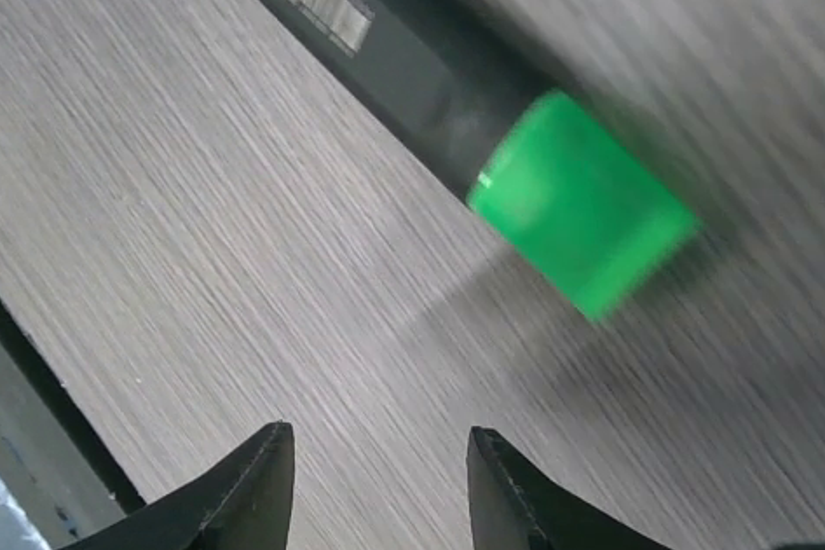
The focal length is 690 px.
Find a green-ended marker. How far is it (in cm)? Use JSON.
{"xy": [515, 147], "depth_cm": 11.5}
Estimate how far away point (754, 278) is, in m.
0.118
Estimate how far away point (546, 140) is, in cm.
11.3
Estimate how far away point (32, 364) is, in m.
0.314
